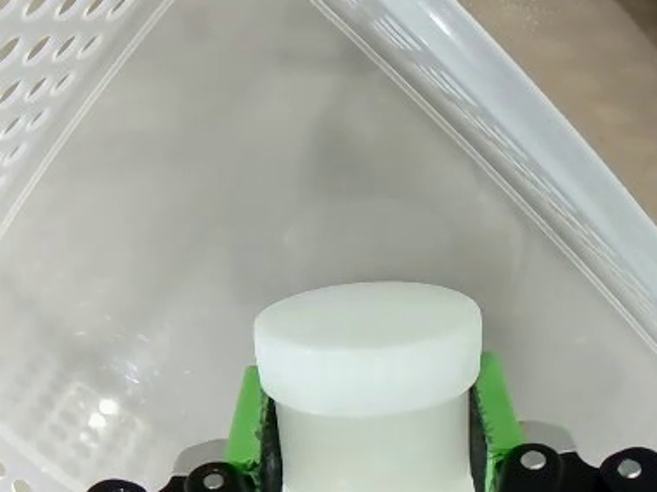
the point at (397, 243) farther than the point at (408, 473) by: 3.9 cm
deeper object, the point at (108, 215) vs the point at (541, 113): The point at (108, 215)
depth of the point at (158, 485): 20.5 cm
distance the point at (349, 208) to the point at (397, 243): 1.6 cm
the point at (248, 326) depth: 17.7 cm
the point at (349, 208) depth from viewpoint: 16.3 cm
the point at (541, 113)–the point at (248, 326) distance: 11.8 cm
